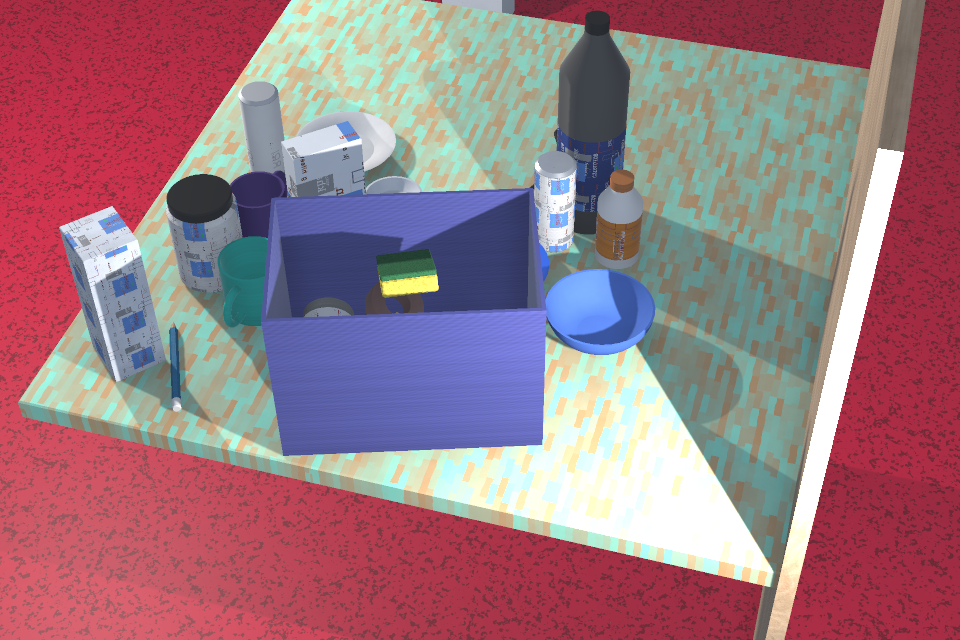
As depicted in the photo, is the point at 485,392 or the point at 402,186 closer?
the point at 485,392

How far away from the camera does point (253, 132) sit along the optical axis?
1.994 m

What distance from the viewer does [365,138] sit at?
2.111 meters

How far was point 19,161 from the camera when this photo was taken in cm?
354.4

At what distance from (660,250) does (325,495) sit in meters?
1.112

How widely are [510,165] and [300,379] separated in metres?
0.588

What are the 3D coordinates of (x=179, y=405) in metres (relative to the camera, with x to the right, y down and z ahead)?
(-0.356, 0.101, 1.749)

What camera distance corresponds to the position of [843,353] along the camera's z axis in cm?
132.0

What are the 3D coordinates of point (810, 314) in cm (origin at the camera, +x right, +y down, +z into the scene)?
(41.6, -0.7, 185.7)

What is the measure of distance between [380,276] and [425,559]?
47.68 inches

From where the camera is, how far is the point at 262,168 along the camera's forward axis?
80.19 inches

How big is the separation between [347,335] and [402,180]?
19.93 inches

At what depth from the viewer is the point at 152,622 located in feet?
8.614

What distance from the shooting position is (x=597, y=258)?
1929 millimetres

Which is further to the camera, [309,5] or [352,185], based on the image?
[309,5]

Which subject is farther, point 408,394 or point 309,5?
point 309,5

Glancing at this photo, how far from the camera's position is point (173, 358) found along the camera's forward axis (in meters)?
1.802

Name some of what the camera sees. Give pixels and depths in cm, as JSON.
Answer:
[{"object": "can", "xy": [555, 199], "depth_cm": 187.3}, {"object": "bowl", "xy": [599, 311], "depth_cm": 185.8}]
